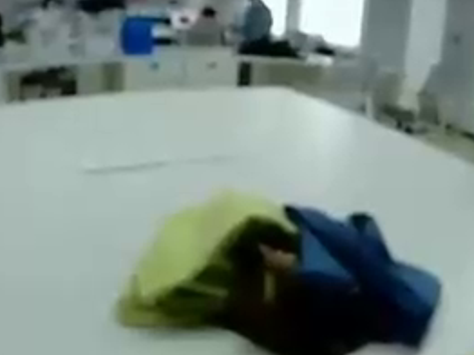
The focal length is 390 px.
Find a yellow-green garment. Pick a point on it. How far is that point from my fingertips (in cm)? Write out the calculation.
Where the fingertips would meet: at (215, 353), depth: about 12.4 cm
Yellow-green garment: at (181, 278), depth: about 26.7 cm
Ahead = object depth - fingertip depth = 26.7 - 12.4 = 14.3 cm
Right of the fingertips: about -2.6 cm
Down from the fingertips: about 0.1 cm
Distance = sqrt(ahead^2 + right^2 + down^2) = sqrt(14.3^2 + (-2.6)^2 + 0.1^2) = 14.5 cm
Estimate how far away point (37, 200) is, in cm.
43.9
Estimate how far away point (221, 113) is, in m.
0.893
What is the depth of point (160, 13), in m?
5.492
